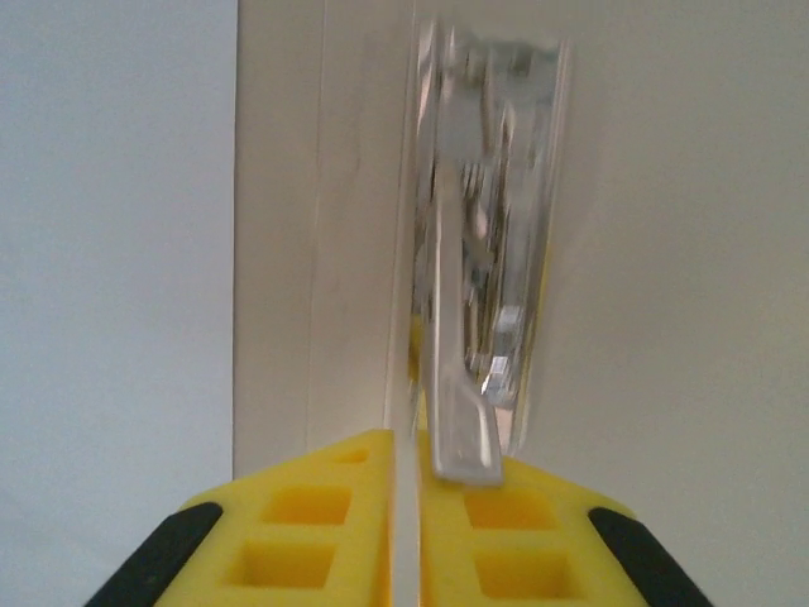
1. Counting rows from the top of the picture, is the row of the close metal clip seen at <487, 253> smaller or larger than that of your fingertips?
Smaller.
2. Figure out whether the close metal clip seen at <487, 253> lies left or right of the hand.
Right.
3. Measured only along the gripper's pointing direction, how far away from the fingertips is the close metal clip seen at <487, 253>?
4.1 cm.
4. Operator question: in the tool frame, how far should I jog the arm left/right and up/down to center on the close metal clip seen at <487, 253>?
Right 1.8 cm, up 2.4 cm.
